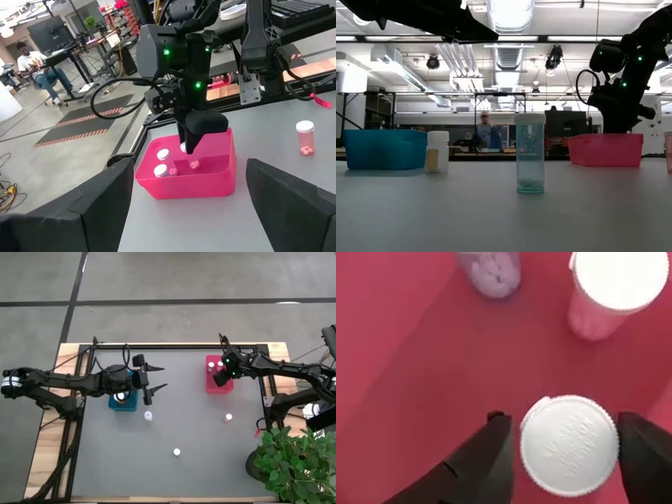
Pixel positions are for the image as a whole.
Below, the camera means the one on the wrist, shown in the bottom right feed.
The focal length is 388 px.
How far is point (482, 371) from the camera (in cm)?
17.5
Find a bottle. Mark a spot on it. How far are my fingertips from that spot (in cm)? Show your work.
Where the fingertips would meet: pixel (576, 437), depth ~ 10.9 cm
Bottle: pixel (568, 447), depth ~ 10.7 cm
Forward = object depth - fingertip depth = 10.7 - 10.9 = -0.2 cm
Right of the fingertips ~ -0.3 cm
Down from the fingertips ~ 0.3 cm
Total distance = sqrt(forward**2 + right**2 + down**2) = sqrt((-0.2)**2 + (-0.3)**2 + 0.3**2) = 0.5 cm
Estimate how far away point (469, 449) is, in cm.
7.9
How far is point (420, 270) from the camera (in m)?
0.182
